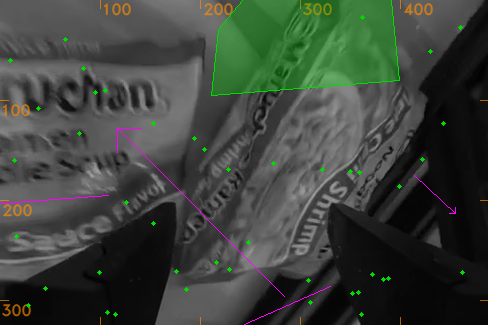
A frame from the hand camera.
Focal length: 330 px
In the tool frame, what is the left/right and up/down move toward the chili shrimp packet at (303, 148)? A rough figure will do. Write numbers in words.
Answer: Twenty-two millimetres to the right, then fourteen millimetres up
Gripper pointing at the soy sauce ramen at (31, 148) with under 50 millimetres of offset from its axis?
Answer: No
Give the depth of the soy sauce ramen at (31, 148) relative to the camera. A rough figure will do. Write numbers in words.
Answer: One hundred six millimetres
